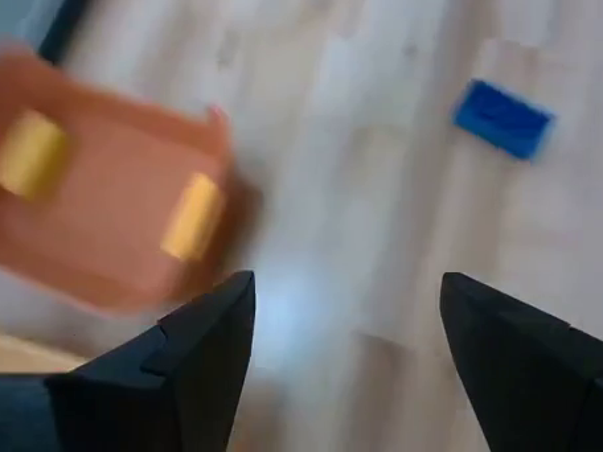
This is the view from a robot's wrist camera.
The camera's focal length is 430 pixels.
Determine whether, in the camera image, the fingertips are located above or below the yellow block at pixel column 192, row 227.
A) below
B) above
A
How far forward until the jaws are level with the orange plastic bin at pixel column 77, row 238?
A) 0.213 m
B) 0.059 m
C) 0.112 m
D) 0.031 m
A
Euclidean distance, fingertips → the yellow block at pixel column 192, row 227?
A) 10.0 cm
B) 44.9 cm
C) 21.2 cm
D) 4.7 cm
C
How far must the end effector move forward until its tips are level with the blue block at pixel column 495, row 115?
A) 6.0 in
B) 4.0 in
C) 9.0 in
C
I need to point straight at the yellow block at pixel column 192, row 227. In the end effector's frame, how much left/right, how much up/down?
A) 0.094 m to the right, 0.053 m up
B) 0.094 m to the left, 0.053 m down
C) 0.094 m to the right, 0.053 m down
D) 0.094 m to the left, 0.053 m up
B
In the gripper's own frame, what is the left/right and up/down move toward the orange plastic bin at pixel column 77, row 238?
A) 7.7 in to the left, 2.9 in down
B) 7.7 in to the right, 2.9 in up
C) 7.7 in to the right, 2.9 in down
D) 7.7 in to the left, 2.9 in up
A
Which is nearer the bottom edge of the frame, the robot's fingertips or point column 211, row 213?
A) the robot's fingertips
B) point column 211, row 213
A
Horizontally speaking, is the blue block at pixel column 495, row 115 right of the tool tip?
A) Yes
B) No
A
